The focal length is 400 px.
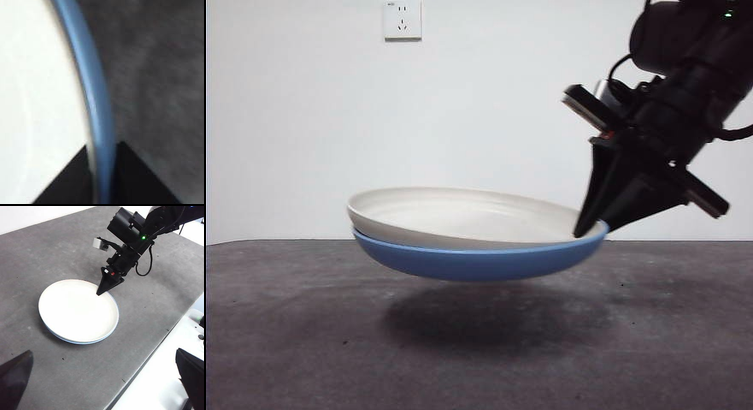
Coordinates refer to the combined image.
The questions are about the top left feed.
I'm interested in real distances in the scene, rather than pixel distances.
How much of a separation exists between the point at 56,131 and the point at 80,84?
3.9 centimetres

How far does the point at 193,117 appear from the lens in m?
0.180

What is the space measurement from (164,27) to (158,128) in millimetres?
48

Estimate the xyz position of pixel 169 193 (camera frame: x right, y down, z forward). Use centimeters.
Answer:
(1.5, 2.1, 9.2)

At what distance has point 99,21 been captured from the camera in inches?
7.82

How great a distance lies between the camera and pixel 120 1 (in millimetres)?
191

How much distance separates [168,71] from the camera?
184 millimetres

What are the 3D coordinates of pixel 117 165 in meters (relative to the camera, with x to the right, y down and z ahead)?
(0.004, 0.017, 0.108)

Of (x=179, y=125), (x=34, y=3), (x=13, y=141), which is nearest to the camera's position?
(x=34, y=3)

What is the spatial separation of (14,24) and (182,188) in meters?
0.107

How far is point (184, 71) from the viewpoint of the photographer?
0.179 m

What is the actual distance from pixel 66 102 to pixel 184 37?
0.218 feet

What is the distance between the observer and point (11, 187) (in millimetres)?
168

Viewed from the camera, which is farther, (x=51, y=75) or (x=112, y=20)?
(x=112, y=20)

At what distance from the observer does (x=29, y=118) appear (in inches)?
6.16

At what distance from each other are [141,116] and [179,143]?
2.3 cm

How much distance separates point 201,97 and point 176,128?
0.020 meters

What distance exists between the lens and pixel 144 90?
19.2cm

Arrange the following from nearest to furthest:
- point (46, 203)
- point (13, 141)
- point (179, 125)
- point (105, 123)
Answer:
point (46, 203) < point (105, 123) < point (13, 141) < point (179, 125)

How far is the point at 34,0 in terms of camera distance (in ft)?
0.450

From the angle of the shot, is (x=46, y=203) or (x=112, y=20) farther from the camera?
(x=112, y=20)

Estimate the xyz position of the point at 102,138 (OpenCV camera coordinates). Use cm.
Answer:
(0.0, 1.0, 11.6)

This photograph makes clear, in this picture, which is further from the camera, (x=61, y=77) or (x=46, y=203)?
(x=61, y=77)
